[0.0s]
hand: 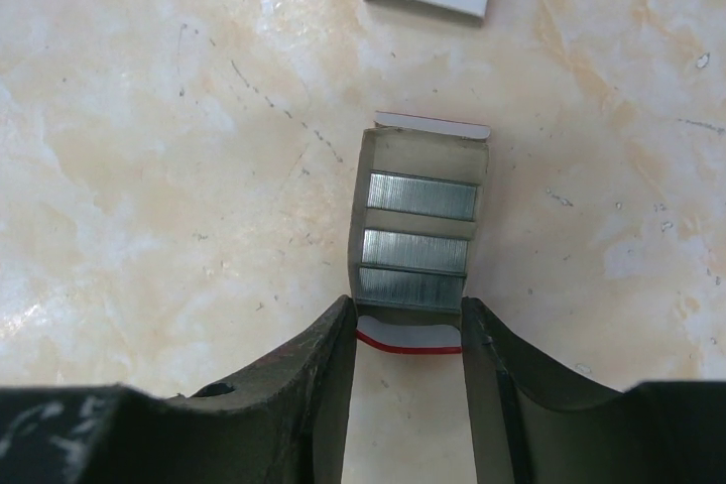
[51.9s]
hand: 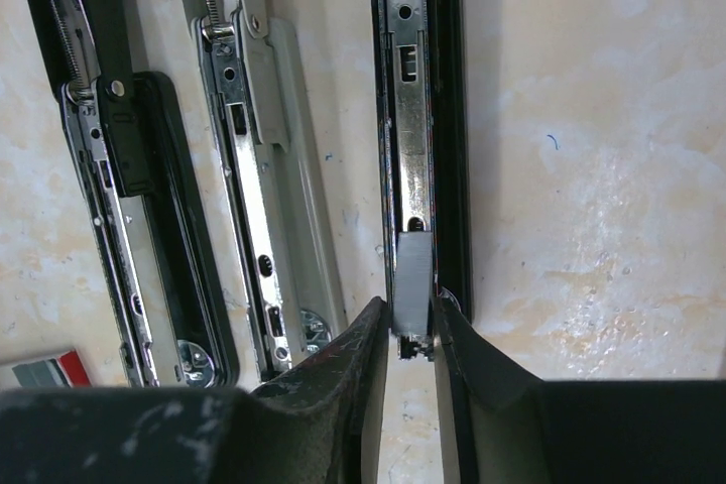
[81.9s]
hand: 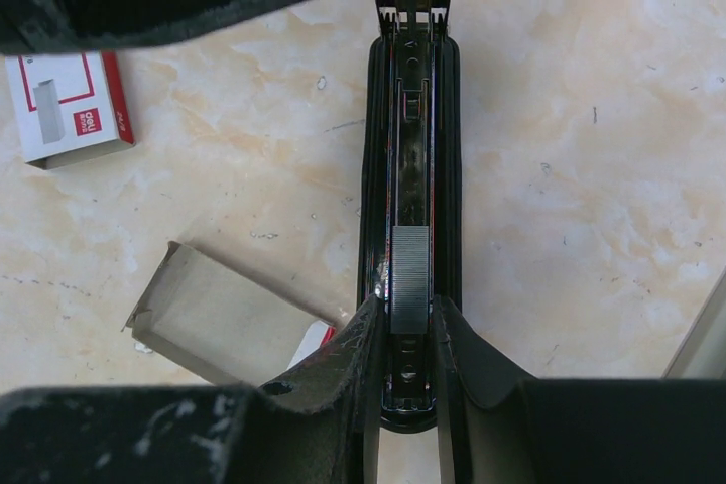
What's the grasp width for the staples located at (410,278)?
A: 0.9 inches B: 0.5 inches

B

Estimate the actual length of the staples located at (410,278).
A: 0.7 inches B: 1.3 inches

B

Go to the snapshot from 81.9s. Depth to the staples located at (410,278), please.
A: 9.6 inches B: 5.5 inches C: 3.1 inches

B

